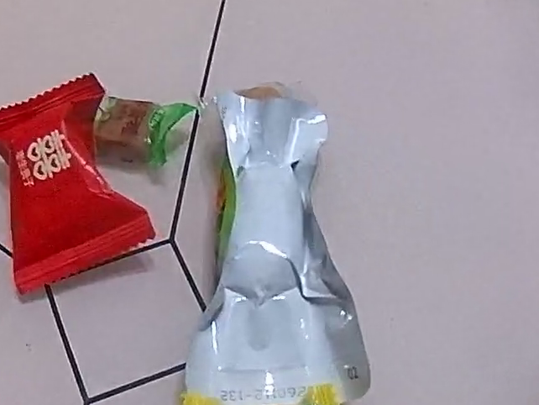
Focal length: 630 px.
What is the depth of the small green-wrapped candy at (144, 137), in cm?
23.9
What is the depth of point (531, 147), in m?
0.259
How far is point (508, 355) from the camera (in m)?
0.202
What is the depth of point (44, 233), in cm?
19.2
